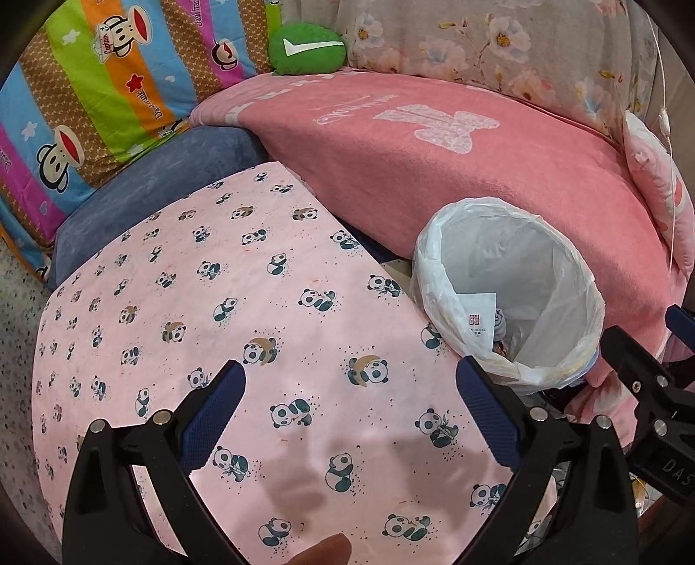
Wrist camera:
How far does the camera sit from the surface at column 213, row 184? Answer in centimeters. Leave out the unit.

45.0

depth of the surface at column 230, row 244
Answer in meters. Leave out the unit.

0.333

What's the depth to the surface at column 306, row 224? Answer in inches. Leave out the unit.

13.5

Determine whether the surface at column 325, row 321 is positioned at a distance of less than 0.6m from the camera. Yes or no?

Yes

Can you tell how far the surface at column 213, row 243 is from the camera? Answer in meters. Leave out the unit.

0.337

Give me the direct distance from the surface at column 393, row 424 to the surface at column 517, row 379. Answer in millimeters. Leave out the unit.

112

